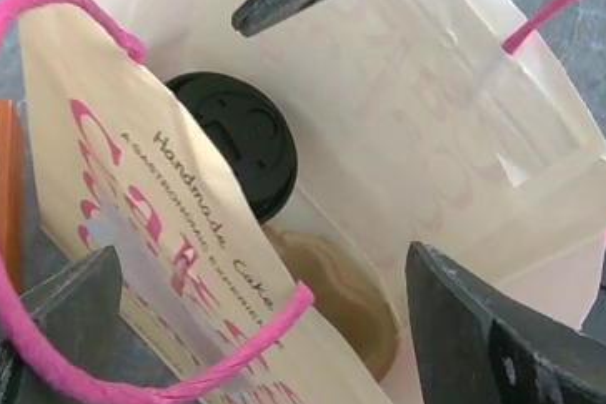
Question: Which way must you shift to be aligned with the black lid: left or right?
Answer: left

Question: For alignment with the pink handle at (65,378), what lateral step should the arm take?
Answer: left: 29mm

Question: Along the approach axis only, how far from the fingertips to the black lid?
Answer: roughly 158mm

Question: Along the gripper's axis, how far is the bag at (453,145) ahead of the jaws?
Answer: roughly 110mm

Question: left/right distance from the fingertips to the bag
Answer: right: 81mm

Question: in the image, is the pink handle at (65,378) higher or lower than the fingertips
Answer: lower

